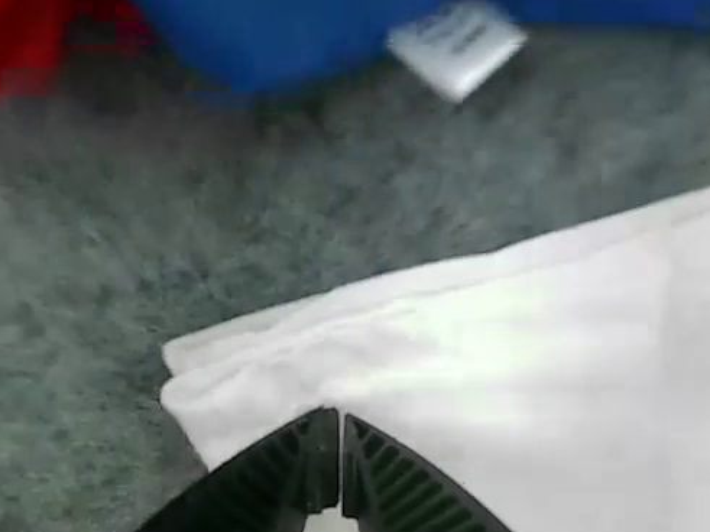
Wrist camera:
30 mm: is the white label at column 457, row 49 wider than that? Nope
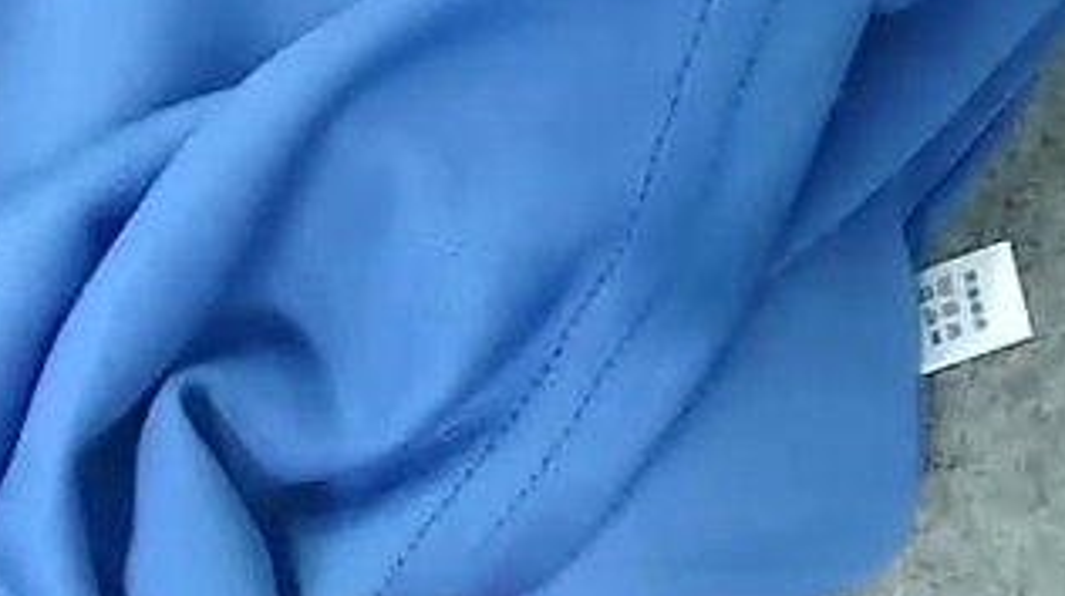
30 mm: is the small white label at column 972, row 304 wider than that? Nope
